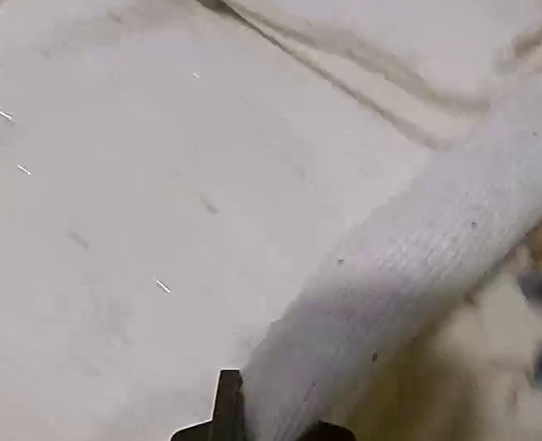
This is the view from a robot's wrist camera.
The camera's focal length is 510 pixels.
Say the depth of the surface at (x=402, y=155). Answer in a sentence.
It's about 294 millimetres away.
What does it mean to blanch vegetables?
Boil briefly, then cool in ice water
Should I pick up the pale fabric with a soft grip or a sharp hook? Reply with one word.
Soft
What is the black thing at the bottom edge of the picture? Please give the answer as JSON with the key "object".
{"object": "gripper"}
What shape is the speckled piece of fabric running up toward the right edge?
Long, curved and tube-like
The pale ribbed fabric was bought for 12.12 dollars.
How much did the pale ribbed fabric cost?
12.12 dollars
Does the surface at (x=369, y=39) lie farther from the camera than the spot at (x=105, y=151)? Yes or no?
yes
